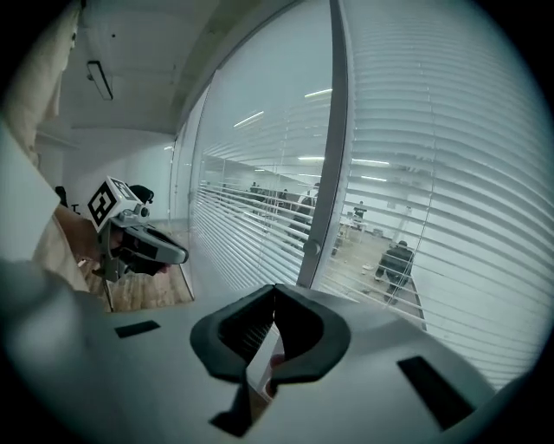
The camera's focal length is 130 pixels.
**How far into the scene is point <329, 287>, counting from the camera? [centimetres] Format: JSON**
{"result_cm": 25.2}

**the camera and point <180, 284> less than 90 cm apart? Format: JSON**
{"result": false}

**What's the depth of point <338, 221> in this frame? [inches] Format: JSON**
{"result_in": 9.4}

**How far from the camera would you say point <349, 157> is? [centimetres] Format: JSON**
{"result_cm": 21.7}

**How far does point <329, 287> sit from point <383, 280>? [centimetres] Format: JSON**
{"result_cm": 11.1}

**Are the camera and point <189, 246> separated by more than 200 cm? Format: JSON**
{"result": false}

